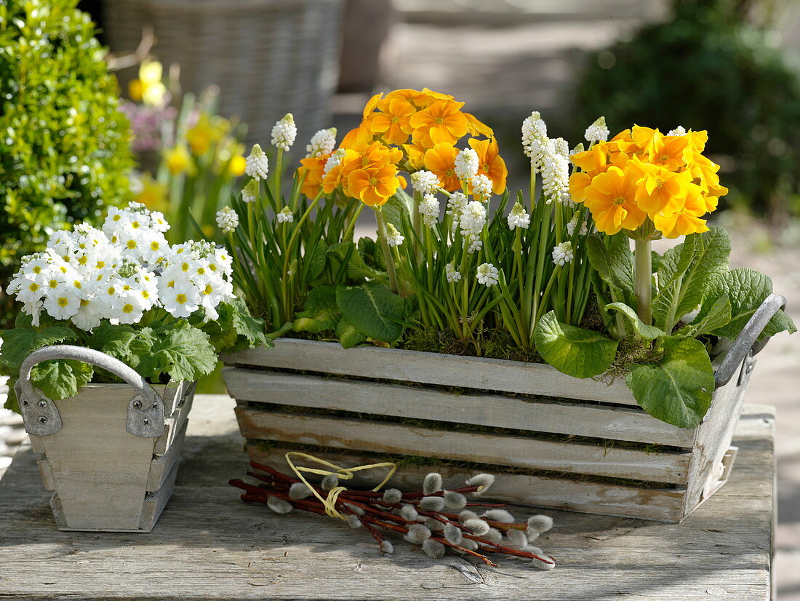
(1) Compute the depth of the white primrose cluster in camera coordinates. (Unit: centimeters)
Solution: 102.5 cm
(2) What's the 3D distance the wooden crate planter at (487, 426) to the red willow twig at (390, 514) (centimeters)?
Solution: 10.7 cm
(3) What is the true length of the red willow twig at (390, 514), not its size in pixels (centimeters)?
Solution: 26.6 cm
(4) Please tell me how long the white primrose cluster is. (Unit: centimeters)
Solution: 16.9 cm
